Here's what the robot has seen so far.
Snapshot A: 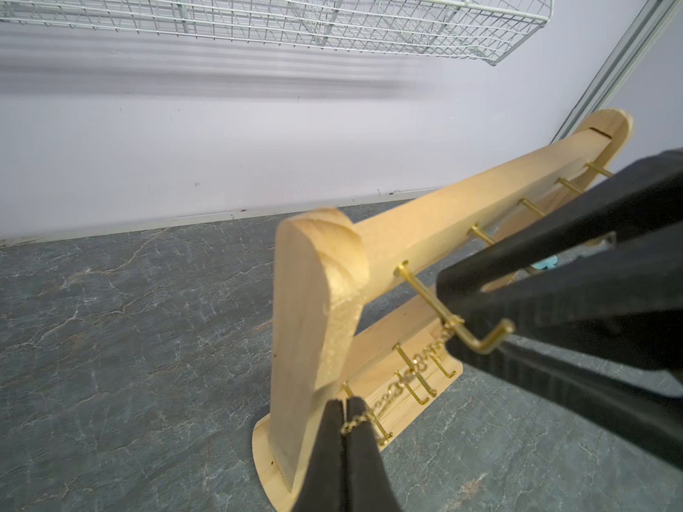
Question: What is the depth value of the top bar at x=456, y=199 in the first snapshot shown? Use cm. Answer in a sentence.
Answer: It's about 10.6 cm away.

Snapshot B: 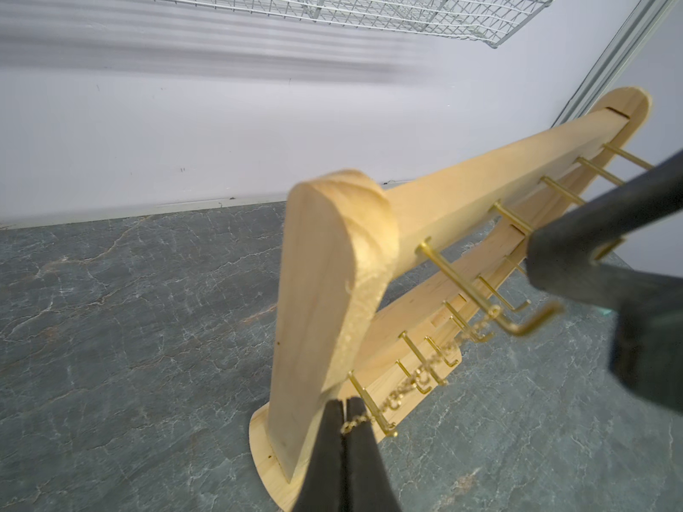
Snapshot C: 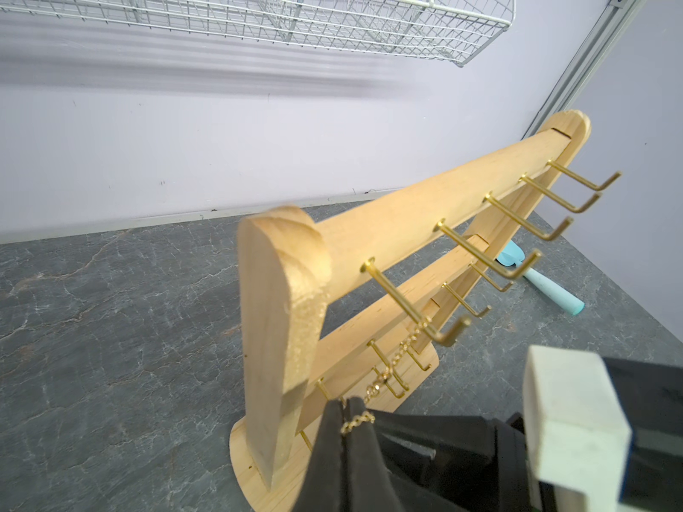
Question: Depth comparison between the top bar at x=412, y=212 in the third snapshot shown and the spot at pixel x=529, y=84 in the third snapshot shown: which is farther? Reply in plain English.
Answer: Farther: the spot at pixel x=529, y=84 in the third snapshot shown

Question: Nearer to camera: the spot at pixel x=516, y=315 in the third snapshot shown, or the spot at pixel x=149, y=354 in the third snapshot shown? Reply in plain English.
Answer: Looks like the spot at pixel x=149, y=354 in the third snapshot shown.

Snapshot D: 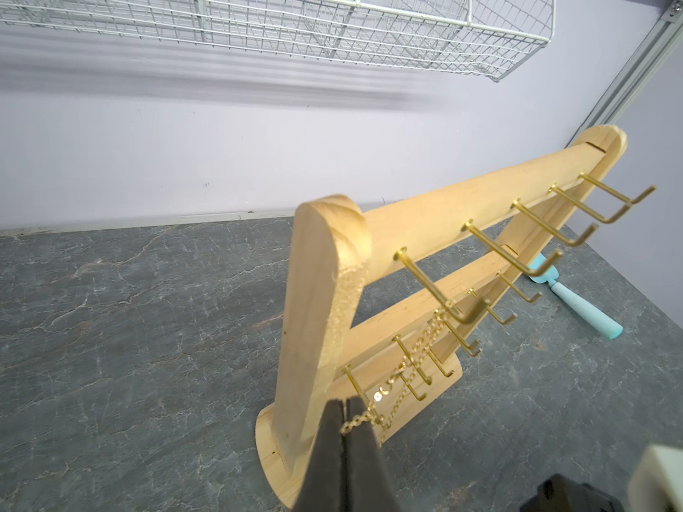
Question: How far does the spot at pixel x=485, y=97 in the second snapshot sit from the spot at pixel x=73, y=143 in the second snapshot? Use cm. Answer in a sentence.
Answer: I get 64.9 cm.

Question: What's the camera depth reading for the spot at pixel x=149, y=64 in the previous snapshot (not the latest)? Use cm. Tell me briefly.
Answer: 33.1 cm.

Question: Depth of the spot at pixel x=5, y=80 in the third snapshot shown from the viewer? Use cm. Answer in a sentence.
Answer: The spot at pixel x=5, y=80 in the third snapshot shown sits about 29.2 cm away.

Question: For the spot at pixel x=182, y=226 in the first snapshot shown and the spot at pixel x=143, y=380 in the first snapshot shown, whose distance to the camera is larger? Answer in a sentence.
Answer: The spot at pixel x=182, y=226 in the first snapshot shown is deeper.

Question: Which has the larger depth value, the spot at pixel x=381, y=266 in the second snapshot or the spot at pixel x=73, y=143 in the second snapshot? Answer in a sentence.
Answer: I think the spot at pixel x=73, y=143 in the second snapshot.

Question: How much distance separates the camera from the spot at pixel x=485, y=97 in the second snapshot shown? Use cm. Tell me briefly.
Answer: Roughly 54.1 cm from the viewpoint.

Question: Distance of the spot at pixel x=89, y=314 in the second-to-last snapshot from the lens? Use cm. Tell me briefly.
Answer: 32.2 cm, roughly.

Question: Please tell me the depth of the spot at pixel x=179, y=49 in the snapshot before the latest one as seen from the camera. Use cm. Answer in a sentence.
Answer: It's roughly 33.5 cm from the lens.

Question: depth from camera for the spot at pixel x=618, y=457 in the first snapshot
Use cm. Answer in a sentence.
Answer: It's 33.1 cm away.

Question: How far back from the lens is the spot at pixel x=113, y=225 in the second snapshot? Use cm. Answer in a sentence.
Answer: It's 38.4 cm away.

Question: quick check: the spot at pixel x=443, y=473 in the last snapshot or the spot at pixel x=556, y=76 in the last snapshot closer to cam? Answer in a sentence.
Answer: That's the spot at pixel x=443, y=473 in the last snapshot.

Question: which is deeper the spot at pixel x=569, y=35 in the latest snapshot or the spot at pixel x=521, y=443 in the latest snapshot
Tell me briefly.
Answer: the spot at pixel x=569, y=35 in the latest snapshot

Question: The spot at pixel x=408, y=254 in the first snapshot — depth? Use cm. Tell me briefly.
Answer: Maybe 9.0 cm.

